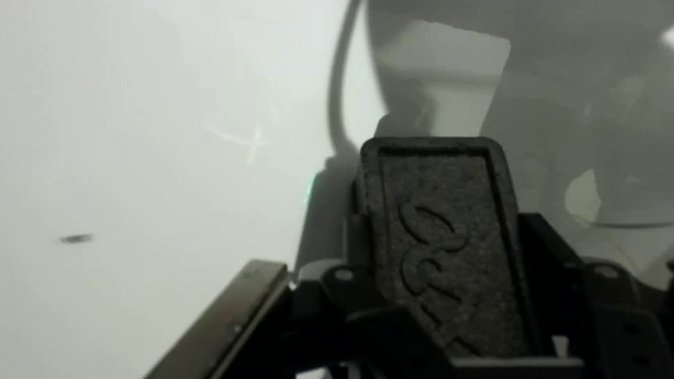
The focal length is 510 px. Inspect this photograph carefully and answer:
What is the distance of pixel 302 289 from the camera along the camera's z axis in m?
0.12

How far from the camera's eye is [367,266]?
12.8 centimetres

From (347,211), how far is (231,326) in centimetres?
10.0

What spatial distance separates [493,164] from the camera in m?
0.17

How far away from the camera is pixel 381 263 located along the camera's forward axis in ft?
0.49

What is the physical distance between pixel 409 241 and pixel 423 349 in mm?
68

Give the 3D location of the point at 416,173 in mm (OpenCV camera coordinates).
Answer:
(26, -5, 170)

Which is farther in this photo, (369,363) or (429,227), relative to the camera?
(429,227)

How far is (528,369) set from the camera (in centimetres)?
9.4

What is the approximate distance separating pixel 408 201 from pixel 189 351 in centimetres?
8.9

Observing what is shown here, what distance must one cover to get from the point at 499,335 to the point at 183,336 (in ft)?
0.28

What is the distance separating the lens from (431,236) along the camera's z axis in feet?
0.52

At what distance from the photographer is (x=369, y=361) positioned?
3.63 inches

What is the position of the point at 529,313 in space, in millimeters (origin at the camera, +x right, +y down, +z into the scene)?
(54, 35, 142)

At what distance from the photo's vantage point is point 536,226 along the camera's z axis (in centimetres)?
15.1
